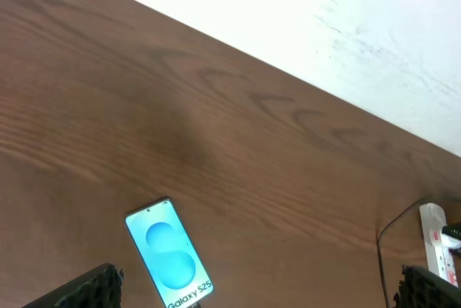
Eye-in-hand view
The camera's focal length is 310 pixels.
> fingers to the phone how far
Measure in centimeters.
35.6 cm
